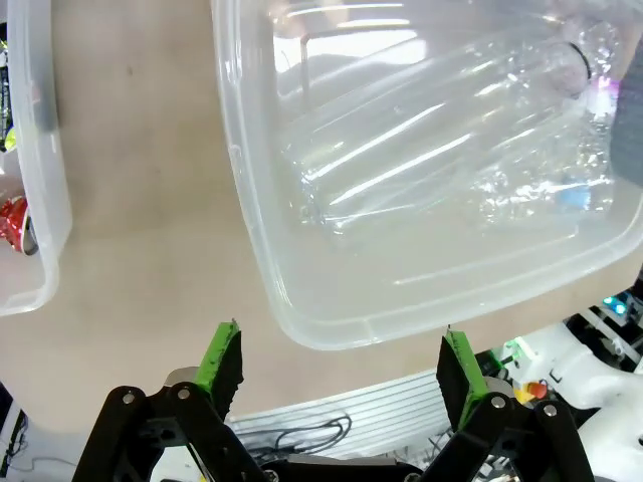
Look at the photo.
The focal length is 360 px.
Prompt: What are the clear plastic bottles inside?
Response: They are in the large translucent plastic bin.

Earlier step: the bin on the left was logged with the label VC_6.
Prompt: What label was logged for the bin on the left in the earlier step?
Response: The bin on the left was logged with the label VC_6.

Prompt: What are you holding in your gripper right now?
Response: The gripper is empty, with its jaws open and nothing between them.

Prompt: how far away is the spot at pixel (411,367) from the camera in this shot
Answer in cm.
Response: 48.8

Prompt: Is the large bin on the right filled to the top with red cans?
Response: No, it isn't.

